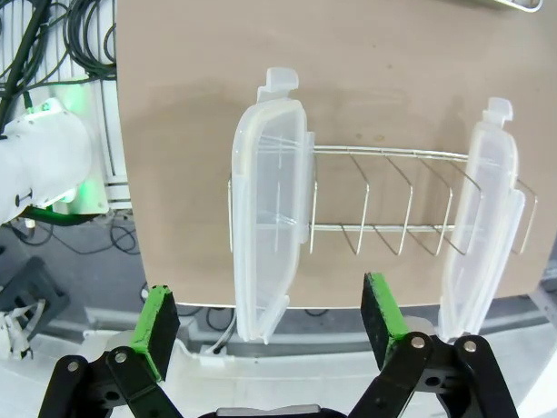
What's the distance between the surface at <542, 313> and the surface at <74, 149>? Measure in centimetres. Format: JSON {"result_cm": 240.2}
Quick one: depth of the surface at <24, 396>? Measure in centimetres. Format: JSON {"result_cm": 118.9}
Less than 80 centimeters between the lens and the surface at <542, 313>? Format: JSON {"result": false}
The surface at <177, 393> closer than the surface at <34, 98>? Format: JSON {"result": false}
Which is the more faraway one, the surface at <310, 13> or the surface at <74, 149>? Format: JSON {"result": "surface at <74, 149>"}
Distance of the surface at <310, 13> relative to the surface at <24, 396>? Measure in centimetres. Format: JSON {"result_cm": 206.4}
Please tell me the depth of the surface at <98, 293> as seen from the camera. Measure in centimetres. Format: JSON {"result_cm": 161.7}
